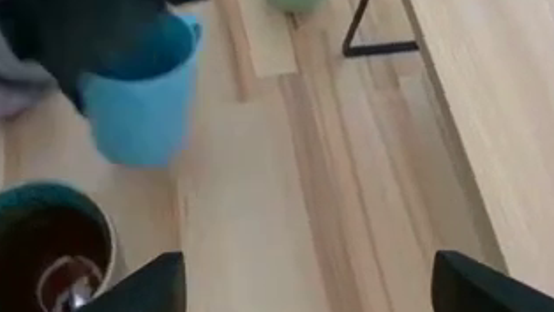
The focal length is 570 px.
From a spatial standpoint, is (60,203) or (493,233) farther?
(60,203)

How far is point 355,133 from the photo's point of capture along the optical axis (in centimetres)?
53.7

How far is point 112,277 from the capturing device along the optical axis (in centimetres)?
34.8

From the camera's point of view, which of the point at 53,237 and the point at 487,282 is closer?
the point at 487,282

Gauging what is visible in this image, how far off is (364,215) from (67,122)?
0.28 meters

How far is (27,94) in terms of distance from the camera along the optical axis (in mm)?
490

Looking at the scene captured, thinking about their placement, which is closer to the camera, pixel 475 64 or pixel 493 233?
pixel 493 233

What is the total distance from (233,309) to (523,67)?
0.919 feet

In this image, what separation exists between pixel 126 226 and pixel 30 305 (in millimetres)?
96

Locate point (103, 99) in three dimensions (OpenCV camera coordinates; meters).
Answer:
(-0.118, -0.038, 0.387)

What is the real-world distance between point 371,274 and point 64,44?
30.1 centimetres

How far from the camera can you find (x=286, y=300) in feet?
1.51

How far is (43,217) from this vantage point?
393mm

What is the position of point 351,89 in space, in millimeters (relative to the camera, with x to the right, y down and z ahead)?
(72, -64, 559)

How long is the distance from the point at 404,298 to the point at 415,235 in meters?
0.06

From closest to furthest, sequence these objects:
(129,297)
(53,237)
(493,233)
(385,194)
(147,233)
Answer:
(129,297), (493,233), (53,237), (147,233), (385,194)

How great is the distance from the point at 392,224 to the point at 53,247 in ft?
0.92

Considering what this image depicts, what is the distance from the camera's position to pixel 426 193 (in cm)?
51.7

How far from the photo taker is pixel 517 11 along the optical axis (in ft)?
1.40

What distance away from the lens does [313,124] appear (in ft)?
1.76

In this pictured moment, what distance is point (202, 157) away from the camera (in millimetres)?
509

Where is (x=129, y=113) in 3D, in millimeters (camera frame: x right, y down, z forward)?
(-103, -29, 398)

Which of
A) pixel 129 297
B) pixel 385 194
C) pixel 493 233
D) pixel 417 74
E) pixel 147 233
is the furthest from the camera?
pixel 417 74
